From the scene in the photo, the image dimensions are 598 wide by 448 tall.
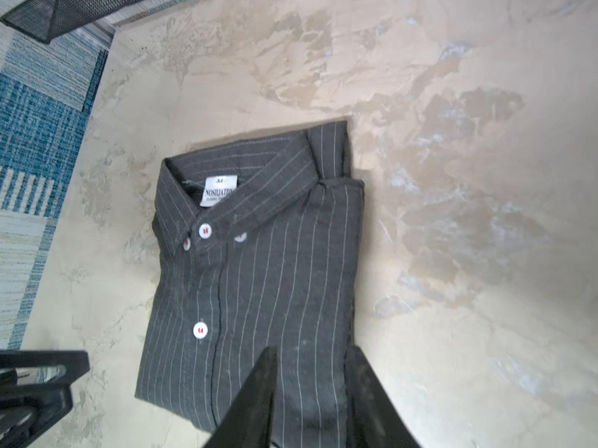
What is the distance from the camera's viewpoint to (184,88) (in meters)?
0.35

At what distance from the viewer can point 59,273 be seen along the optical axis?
1.425ft

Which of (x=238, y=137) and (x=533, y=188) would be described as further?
(x=238, y=137)

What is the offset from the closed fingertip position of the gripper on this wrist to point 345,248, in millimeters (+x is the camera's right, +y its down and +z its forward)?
(29, -33, 81)

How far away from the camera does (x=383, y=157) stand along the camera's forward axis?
0.20 meters

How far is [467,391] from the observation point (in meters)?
0.15

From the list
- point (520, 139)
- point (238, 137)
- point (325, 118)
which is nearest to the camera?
point (520, 139)

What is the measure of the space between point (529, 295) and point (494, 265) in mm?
23

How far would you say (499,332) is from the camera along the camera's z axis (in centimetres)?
14.8

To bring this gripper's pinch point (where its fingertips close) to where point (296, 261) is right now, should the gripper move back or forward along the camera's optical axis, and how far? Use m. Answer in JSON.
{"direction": "forward", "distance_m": 0.092}

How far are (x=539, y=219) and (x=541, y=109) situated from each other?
6.9 centimetres

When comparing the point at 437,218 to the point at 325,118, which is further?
the point at 325,118

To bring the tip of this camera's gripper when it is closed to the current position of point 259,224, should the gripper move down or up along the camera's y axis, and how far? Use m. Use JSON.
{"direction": "up", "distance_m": 0.049}

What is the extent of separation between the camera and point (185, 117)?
0.34 metres

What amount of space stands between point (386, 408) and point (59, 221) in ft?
1.97

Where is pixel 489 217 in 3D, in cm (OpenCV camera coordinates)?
(12.6, -0.4, 16.0)

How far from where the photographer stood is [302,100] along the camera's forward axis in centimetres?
25.1

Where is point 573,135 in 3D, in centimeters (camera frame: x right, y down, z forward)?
(16.9, -5.1, 14.6)

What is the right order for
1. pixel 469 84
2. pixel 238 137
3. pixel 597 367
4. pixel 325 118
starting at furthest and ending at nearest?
pixel 238 137 > pixel 325 118 > pixel 469 84 > pixel 597 367

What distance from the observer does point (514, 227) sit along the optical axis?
0.15 metres

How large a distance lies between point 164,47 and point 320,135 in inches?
13.60

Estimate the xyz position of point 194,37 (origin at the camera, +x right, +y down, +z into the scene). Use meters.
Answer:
(-0.147, -0.249, 0.364)

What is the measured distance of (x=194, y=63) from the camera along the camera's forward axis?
13.85 inches

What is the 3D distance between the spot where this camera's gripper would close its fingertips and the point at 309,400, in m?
0.09

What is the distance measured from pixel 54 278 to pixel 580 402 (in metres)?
0.64

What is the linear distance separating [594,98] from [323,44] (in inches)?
8.36
